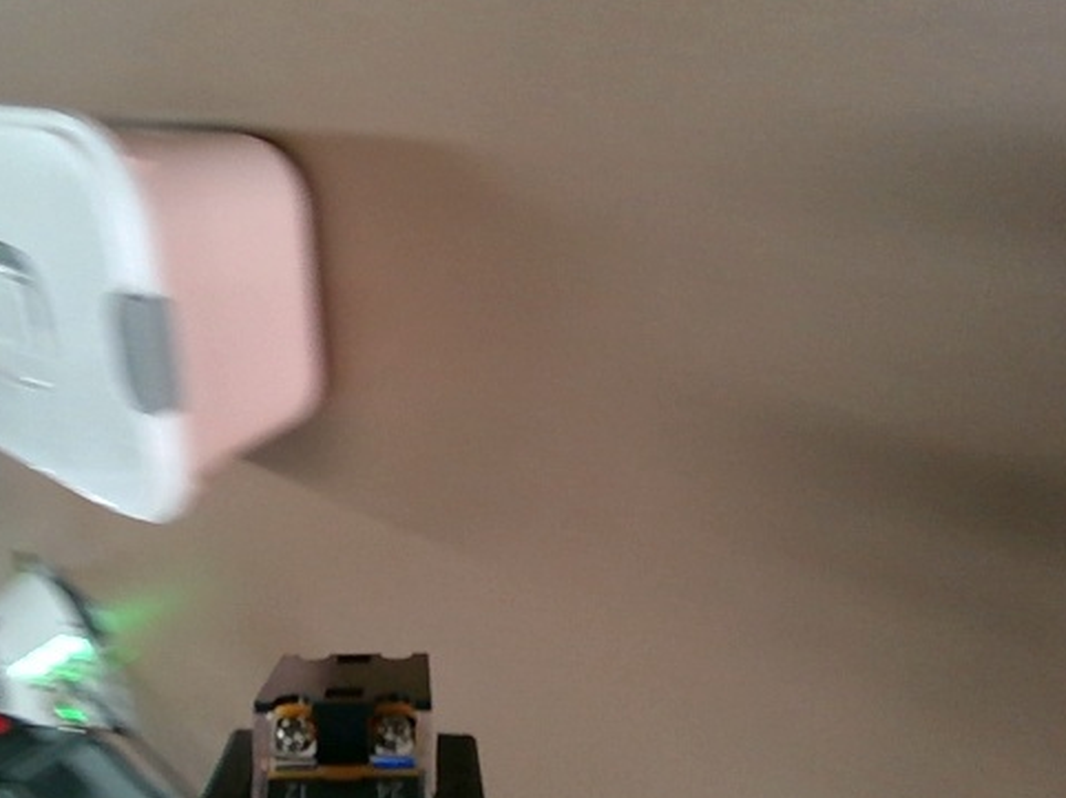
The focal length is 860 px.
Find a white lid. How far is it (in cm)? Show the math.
Location: (43, 310)
Opposite edges: (0, 107), (77, 490)
Size in pixels = √((77 - 0)² + (490 - 107)²) = 391 px
Physical size ≈ 24.0 cm
Depth = focal length · physical size / size in pixels = 860 · 24.0 / 391 = 52.8 cm
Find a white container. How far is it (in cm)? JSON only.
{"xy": [111, 281], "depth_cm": 45.2}
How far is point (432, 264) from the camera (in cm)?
51.3
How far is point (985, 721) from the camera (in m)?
0.389
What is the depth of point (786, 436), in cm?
40.4
